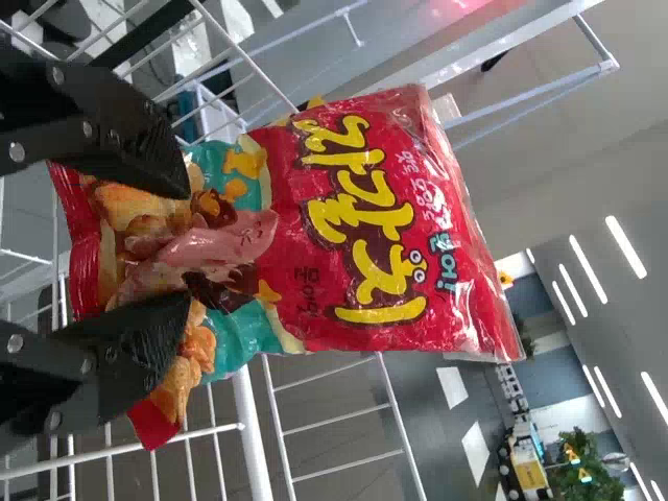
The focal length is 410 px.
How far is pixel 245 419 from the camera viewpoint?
261mm

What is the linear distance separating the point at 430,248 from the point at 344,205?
47mm

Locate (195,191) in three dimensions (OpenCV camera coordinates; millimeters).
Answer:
(-70, -28, 209)

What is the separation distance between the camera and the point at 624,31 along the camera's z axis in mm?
1204

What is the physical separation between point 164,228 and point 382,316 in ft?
0.369

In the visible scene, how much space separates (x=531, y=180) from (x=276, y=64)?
3.908 ft

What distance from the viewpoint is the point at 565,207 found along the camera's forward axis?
1.498 meters

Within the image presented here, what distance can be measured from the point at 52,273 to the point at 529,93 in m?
1.074

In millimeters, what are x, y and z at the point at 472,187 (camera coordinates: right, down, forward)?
(434, -185, 1279)

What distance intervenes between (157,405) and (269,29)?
2023 mm

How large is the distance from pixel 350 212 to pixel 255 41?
1984 mm

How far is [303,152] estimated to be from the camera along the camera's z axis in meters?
0.205

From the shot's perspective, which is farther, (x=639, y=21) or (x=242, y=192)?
(x=639, y=21)

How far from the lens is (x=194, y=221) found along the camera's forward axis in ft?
0.663

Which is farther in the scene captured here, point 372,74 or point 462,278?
point 372,74

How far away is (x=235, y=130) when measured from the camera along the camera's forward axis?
154.3 cm

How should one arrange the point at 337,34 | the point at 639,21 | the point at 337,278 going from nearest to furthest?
1. the point at 337,278
2. the point at 639,21
3. the point at 337,34

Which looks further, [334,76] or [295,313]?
[334,76]

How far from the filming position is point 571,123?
119.6 centimetres

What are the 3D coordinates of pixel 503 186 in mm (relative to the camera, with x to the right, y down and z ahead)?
(517, -183, 1241)

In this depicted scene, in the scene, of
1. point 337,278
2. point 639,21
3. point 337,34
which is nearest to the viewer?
point 337,278

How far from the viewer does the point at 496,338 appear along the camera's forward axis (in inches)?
8.21

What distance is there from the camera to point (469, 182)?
1287mm
